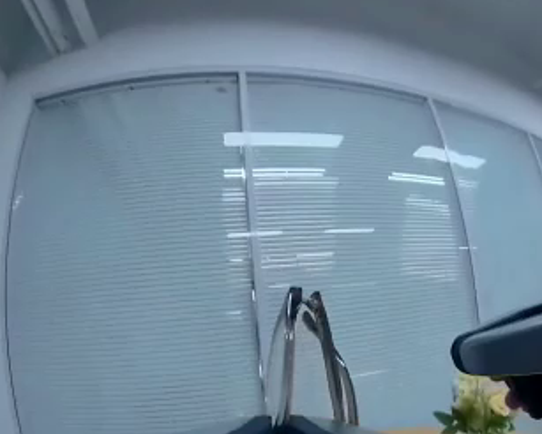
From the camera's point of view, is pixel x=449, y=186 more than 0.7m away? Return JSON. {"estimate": true}
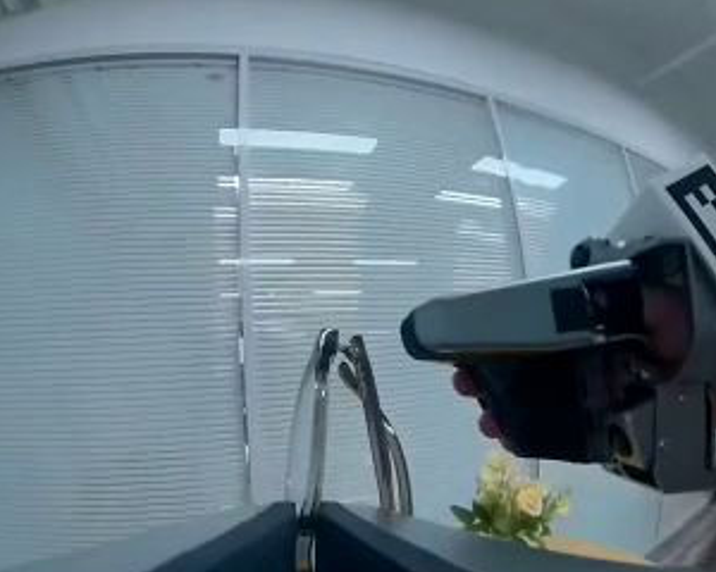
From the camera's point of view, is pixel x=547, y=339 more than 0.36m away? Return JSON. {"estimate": false}
